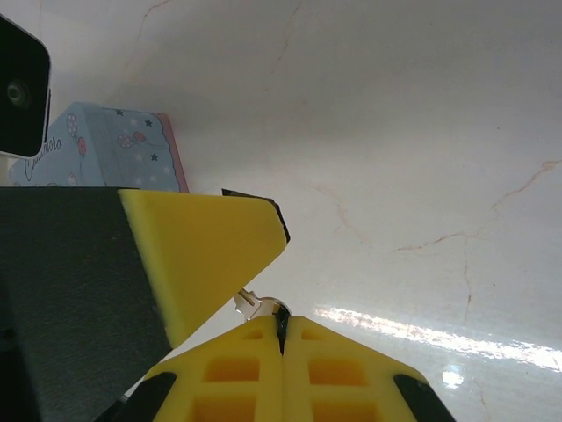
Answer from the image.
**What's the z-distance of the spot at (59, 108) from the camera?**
About 420 millimeters

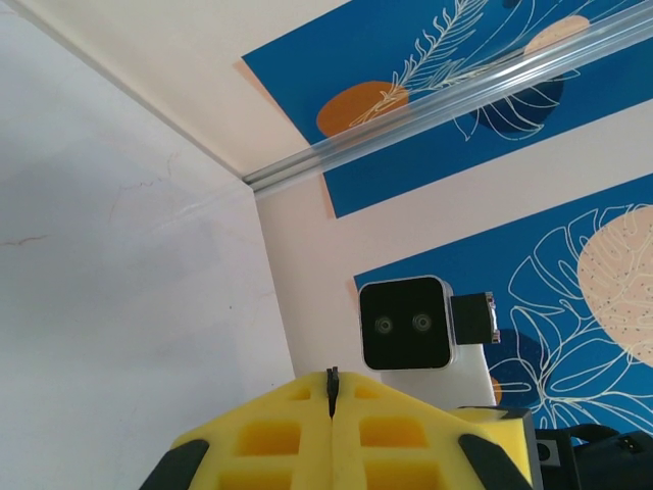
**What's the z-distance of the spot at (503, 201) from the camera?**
About 647 millimeters

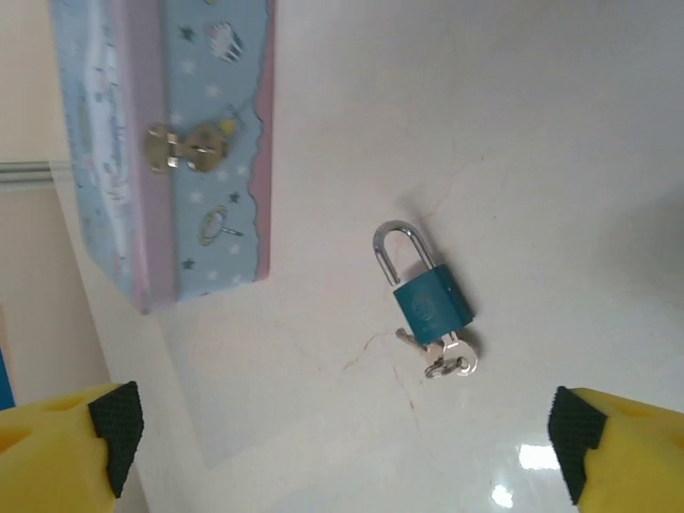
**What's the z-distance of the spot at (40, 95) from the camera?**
About 630 millimeters

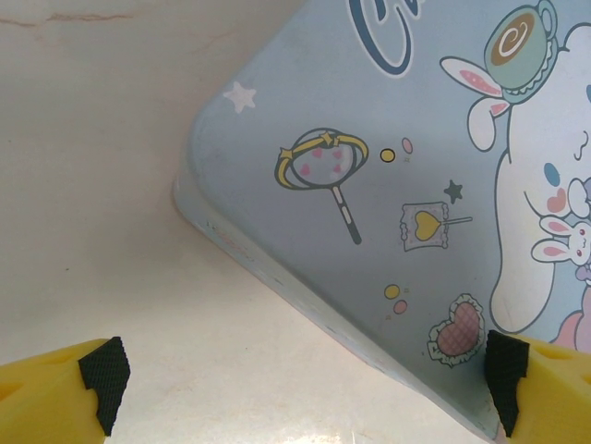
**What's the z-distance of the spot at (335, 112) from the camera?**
About 78 millimeters

